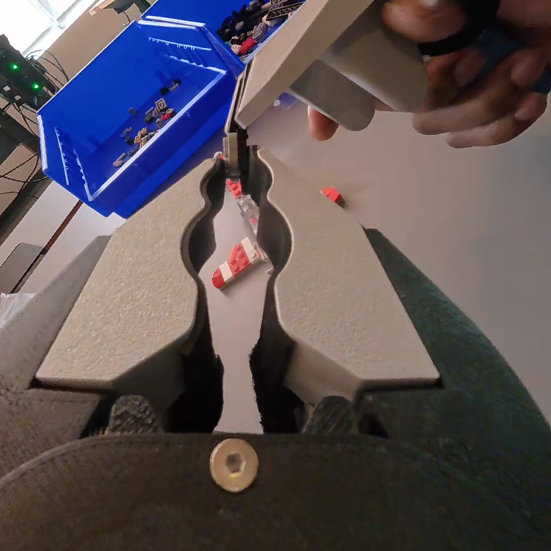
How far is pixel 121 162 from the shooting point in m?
0.506

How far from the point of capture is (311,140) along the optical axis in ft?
1.092

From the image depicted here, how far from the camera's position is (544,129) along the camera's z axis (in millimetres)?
233

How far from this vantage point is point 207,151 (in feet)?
1.359

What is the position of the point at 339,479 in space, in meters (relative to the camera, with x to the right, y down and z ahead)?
(0.007, 0.024, 0.056)

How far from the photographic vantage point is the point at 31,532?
0.049 meters

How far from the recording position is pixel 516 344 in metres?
0.195

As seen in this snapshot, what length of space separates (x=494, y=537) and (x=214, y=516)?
0.032 m

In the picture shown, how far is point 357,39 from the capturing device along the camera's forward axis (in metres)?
0.132

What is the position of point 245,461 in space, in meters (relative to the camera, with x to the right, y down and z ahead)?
(-0.005, 0.023, 0.058)

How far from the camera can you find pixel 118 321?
7.4cm

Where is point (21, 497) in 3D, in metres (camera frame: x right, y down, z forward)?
(-0.031, 0.026, 0.051)

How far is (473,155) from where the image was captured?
0.248m
